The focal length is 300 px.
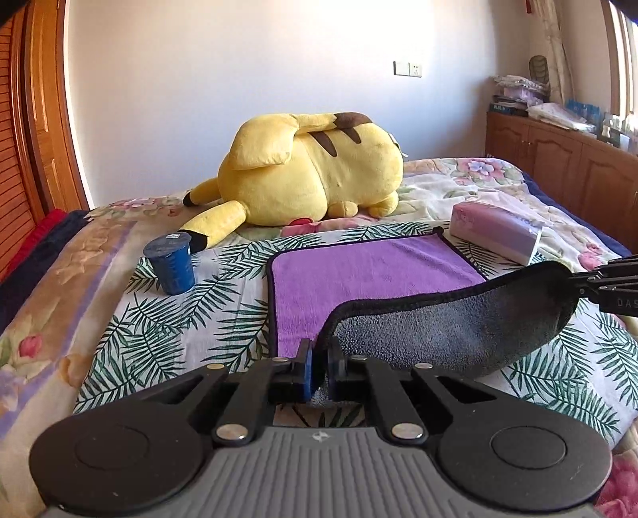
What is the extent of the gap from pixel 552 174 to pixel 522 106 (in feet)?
1.450

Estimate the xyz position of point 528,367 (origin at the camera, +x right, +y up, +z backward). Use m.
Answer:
(0.203, -0.090, -0.232)

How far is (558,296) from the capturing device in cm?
19.5

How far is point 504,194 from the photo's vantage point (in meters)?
0.703

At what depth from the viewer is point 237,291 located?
1.178 ft

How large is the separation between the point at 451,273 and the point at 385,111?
1.366 metres

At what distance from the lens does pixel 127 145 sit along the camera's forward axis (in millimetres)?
1218

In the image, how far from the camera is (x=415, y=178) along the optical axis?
2.575ft

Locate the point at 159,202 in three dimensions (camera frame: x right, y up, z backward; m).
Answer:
(-0.449, 0.203, -0.711)

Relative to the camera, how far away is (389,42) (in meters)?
1.172

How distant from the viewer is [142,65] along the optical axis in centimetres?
100.1

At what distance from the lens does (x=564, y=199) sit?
1.055 m

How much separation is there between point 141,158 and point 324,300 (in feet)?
4.939

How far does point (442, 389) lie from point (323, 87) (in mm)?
1557

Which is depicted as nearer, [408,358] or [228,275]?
[408,358]

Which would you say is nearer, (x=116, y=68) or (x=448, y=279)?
(x=448, y=279)

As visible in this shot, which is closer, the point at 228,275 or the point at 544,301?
the point at 544,301

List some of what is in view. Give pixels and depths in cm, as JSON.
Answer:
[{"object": "pink tissue pack", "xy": [497, 236], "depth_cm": 40.2}, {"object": "large yellow plush toy", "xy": [311, 171], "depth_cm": 52.8}, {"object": "blue cup", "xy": [171, 263], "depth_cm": 33.3}, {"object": "bed", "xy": [159, 330], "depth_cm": 30.1}]
